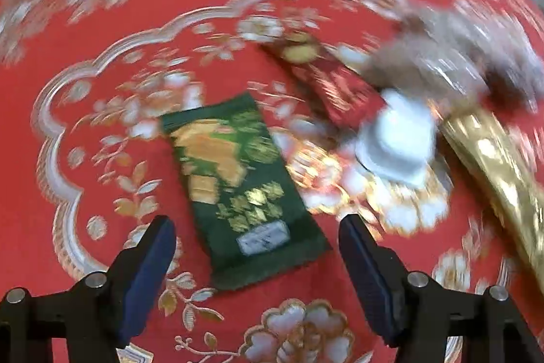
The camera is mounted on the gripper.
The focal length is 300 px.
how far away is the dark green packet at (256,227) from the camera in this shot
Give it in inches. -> 5.0 inches.
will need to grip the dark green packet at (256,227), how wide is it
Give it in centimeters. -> 4.7 centimeters.
